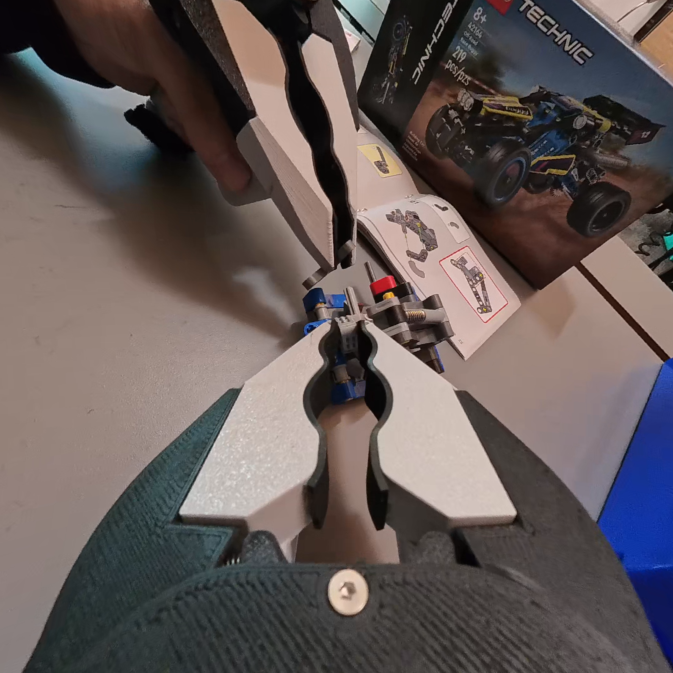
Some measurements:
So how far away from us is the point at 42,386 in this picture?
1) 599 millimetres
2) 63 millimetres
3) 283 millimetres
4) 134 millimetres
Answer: 4) 134 millimetres
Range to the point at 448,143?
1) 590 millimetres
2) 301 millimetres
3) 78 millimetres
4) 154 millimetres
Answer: 2) 301 millimetres
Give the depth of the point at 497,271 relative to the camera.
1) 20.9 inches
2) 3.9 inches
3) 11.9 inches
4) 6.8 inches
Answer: 3) 11.9 inches
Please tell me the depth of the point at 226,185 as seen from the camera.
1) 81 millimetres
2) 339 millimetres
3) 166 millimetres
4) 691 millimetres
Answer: 3) 166 millimetres
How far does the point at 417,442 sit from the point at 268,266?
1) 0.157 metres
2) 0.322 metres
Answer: 1) 0.157 metres
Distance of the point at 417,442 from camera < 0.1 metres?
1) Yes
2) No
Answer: 1) Yes
